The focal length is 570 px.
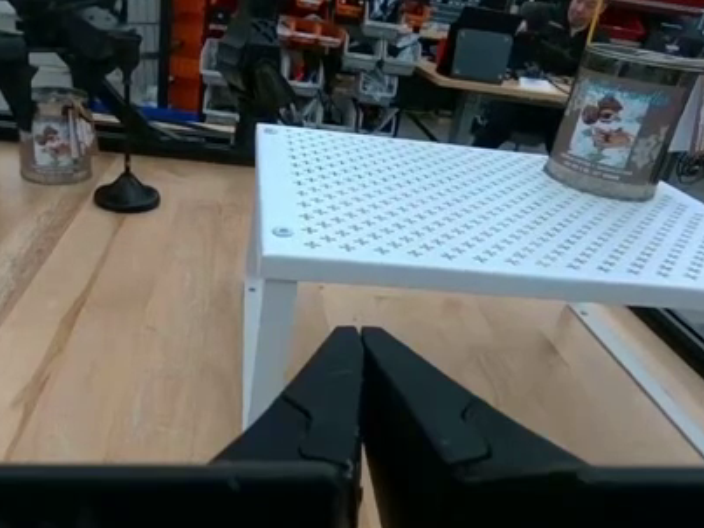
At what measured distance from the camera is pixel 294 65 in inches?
93.43

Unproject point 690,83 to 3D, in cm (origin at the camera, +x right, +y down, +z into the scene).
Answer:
(21.0, -11.3, 36.9)

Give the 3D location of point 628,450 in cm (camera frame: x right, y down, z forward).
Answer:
(18.2, 12.4, 39.6)

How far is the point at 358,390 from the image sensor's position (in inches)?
3.14

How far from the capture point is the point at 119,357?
37.9 centimetres

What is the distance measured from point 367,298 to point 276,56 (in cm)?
36.0

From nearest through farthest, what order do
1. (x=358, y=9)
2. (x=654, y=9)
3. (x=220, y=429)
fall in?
(x=220, y=429) < (x=358, y=9) < (x=654, y=9)

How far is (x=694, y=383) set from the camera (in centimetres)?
48.4

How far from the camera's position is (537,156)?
49.1 cm

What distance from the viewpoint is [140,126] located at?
717mm

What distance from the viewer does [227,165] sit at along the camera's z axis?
0.758 metres

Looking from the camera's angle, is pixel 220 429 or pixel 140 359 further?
pixel 140 359

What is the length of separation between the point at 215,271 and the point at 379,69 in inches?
81.26

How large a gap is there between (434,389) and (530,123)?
276.6 centimetres

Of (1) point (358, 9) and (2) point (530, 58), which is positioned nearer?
(1) point (358, 9)

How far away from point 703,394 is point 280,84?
0.546 meters

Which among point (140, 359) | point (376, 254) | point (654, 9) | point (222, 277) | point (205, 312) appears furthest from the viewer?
point (654, 9)

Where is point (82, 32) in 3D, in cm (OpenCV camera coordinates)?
(-27.3, -23.5, 54.7)

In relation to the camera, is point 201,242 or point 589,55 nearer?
point 589,55

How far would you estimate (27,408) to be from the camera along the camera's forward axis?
1.063 ft

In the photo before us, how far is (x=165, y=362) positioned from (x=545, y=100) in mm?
2350

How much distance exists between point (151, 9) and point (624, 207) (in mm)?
2732

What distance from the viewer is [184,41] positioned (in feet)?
8.341
